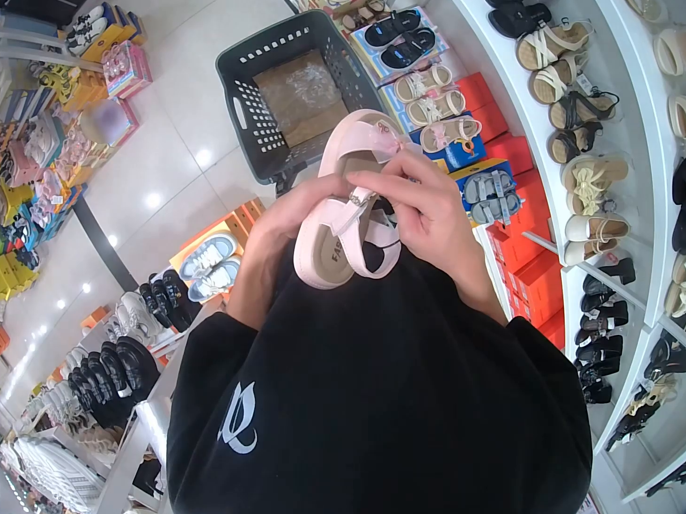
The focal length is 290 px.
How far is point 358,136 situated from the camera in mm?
293

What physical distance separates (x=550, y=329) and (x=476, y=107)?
3.741ft

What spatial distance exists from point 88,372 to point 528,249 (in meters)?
1.78

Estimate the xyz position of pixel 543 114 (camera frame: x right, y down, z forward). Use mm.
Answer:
(536, -367, 554)

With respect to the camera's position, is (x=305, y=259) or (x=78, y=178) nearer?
(x=305, y=259)

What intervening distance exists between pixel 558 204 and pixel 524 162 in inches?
19.83

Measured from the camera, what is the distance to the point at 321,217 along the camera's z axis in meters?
0.28

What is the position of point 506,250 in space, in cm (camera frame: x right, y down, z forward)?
(76.2, -2.6, 119.1)

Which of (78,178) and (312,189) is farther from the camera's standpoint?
(78,178)

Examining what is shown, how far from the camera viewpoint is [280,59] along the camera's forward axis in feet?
2.92

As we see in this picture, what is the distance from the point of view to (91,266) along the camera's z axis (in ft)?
4.33

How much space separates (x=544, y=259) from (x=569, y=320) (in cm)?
31.6

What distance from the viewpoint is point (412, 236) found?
0.812ft

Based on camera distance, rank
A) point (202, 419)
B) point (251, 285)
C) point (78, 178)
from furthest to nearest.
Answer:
point (78, 178) > point (251, 285) > point (202, 419)

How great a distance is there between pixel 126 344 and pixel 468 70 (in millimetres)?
1645

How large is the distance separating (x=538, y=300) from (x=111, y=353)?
5.446 ft

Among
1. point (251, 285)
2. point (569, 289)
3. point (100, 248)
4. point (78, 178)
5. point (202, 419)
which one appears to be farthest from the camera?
point (100, 248)

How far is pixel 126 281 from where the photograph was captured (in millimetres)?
1341

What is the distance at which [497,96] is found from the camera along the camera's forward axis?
0.99 metres

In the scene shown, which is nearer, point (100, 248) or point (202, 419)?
point (202, 419)

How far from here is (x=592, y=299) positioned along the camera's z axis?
0.76m

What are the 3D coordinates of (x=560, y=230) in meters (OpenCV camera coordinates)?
(0.661, -0.074, 0.687)

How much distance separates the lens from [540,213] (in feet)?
3.35
